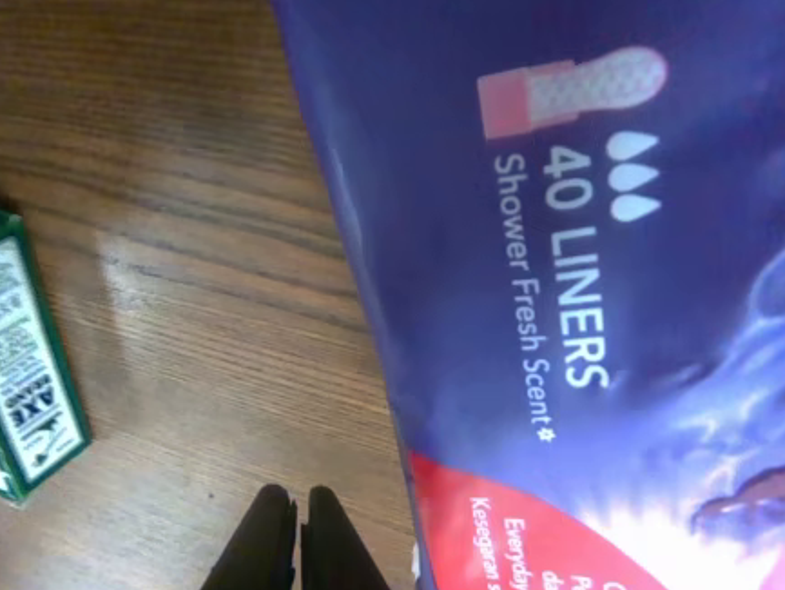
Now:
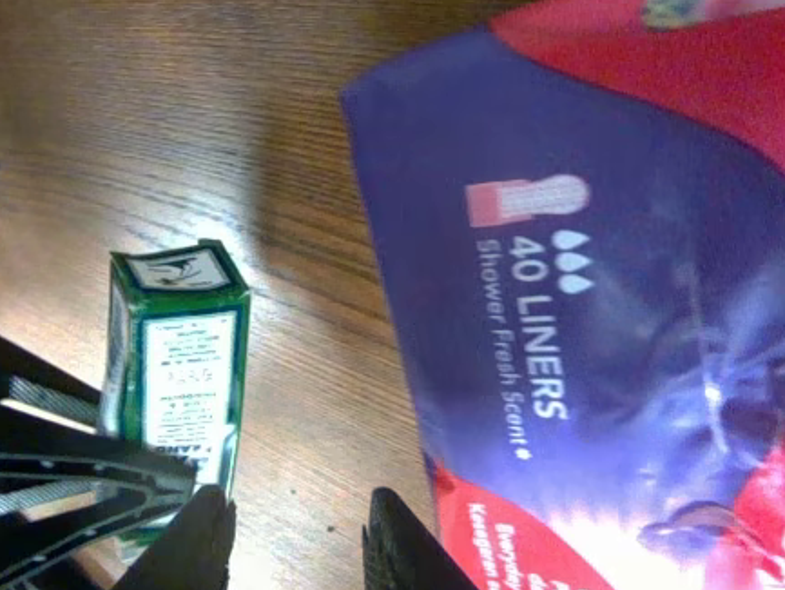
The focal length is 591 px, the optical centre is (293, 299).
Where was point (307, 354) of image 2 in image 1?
[213, 339]
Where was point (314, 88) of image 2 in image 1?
[199, 0]
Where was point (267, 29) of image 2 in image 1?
out of view
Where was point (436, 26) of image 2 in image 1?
out of view
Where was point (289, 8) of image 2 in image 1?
out of view
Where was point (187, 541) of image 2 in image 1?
on the gripper
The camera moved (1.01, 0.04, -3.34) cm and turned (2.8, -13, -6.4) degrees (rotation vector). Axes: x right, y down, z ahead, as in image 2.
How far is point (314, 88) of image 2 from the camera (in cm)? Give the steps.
Same point in image 1: (199, 0)
Lens distortion: small
Corrected for the turn = (199, 0) rotated by (-2.8, 13, 6.4) degrees = (366, 36)
Shift in x = 366 − 314 = 52 px
Pixels from centre = 366 − 293 = 73 px
Depth = (focal length × move right − pixels from centre × move ahead) / shift = (591 × 1.01 − 73 × (-3.34)) / 52 = (596.91 − (-243.82)) / 52 = 840.73 / 52 = 16.2 cm
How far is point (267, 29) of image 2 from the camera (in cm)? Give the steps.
Same point in image 1: out of view, so can't triangulate
Depth by eye ≈ 16.4 cm
